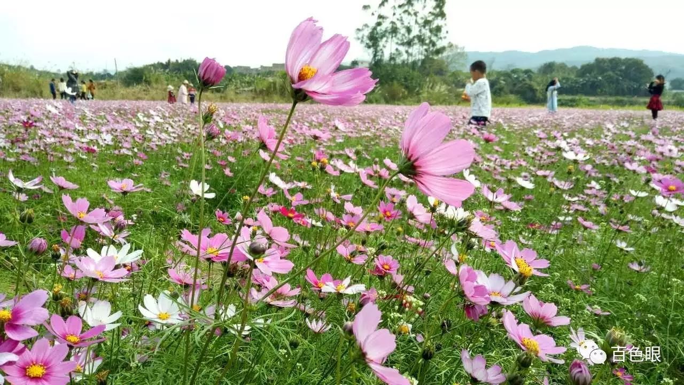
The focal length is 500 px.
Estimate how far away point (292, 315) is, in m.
0.672
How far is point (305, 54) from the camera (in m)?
0.539
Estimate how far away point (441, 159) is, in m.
0.538
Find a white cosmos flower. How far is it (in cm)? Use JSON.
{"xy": [116, 254], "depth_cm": 62.5}
